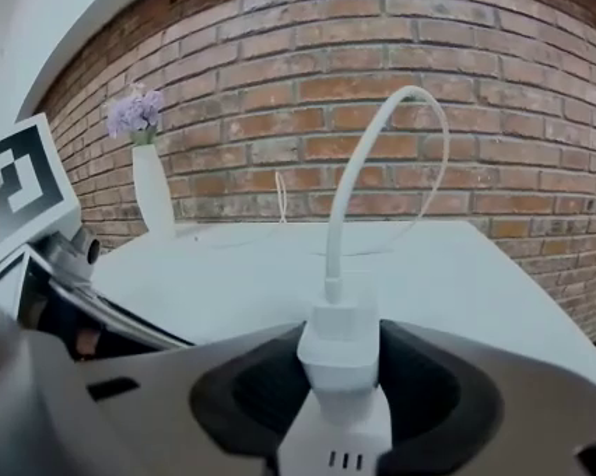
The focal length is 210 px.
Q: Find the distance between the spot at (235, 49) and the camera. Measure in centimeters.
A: Approximately 37.3 cm.
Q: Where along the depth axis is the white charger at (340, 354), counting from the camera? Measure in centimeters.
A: Roughly 8.7 cm.
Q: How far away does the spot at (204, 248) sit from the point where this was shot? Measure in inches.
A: 16.6 in, roughly.
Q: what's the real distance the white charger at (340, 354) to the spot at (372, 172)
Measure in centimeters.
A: ~38.5 cm
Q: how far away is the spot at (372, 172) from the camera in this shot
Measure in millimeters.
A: Roughly 398 mm from the viewpoint.
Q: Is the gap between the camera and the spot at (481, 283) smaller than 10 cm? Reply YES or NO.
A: NO.
